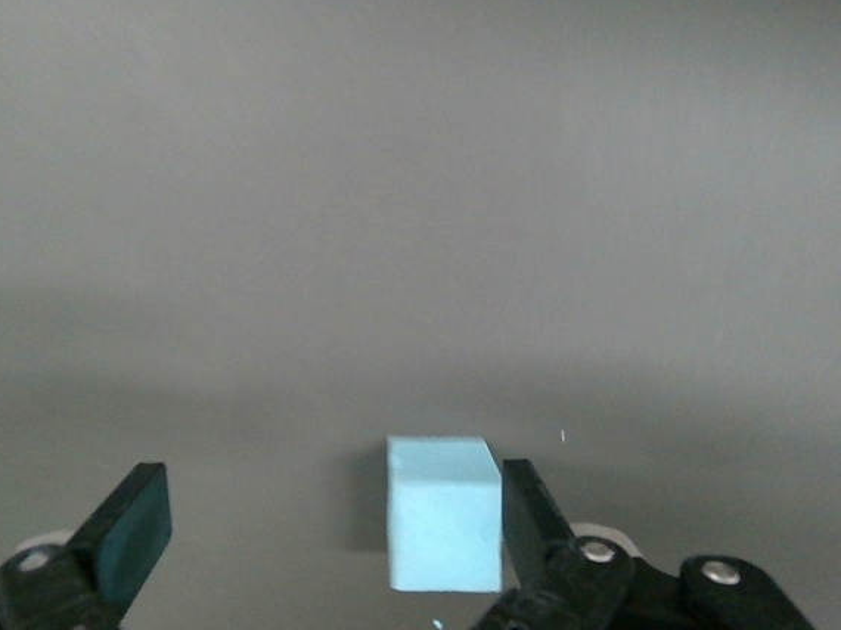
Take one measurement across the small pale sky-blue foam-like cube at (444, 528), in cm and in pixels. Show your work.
Actual span ≈ 8.2 cm
Edge pixels: (444, 438), (444, 590)
Span in pixels = 590 - 438 = 152 px
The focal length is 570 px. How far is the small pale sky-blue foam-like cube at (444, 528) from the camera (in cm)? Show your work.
Distance = focal length · actual span / span in pixels = 570 · 8.2 / 152 = 30.8 cm
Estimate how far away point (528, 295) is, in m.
0.340
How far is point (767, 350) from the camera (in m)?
0.343
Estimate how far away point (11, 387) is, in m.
0.350
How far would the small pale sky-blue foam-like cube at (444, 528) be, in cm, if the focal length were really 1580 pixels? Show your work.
Distance = focal length · actual span / span in pixels = 1580 · 8.2 / 152 = 85.2 cm
